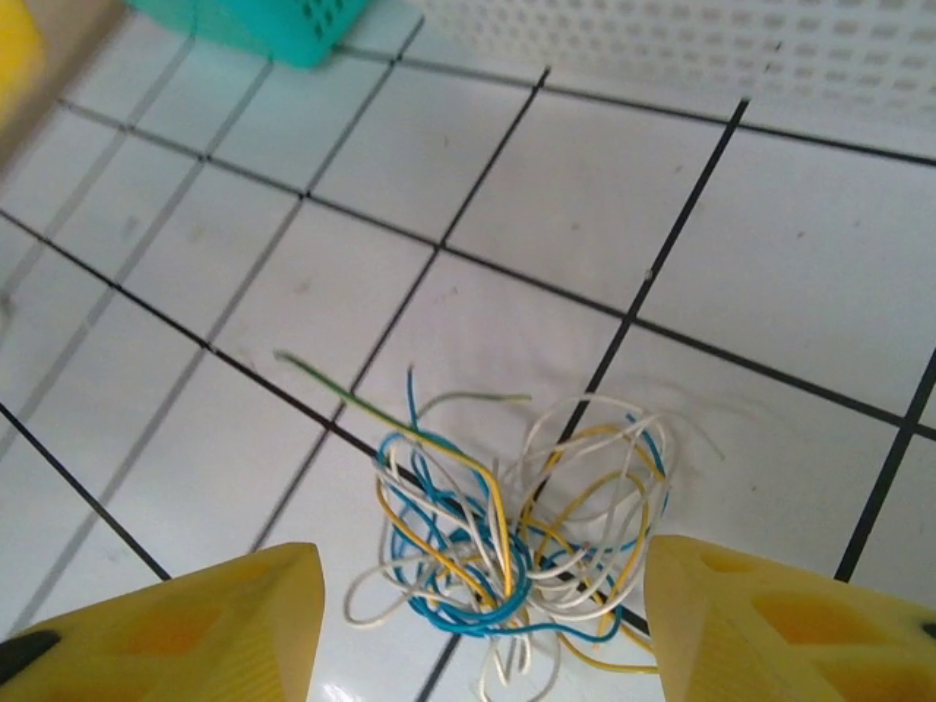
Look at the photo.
[request] How far across, left or right, is the white basket located at x=856, y=51 from the jaws?
[reply] 12.4 centimetres to the right
[request] Quick one: lateral offset from the jaws to the teal perforated plastic basket located at x=297, y=32?
[reply] 10.1 centimetres to the left
[request] What is the forward (approach-axis) distance from the jaw tips to the teal perforated plastic basket located at x=297, y=32?
[reply] roughly 31.0 centimetres
[request] How far must you still advance to be level with the white basket located at x=856, y=51?
[reply] roughly 14.4 centimetres
